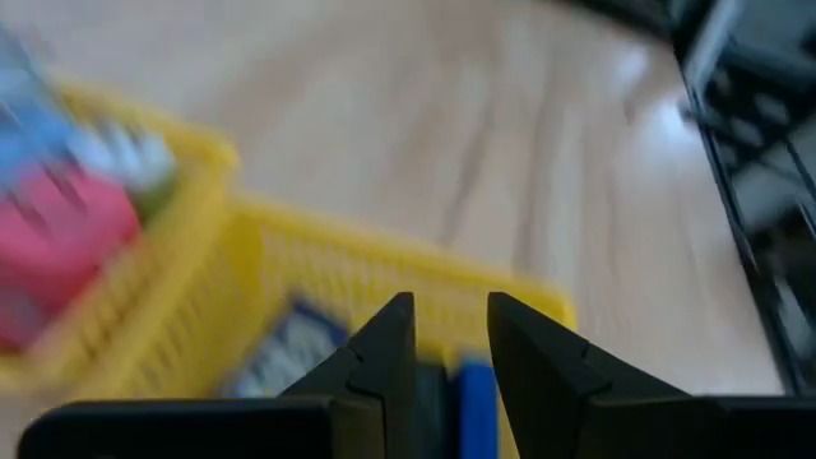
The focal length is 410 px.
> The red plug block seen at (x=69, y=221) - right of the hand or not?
no
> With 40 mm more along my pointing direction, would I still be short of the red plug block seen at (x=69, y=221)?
no
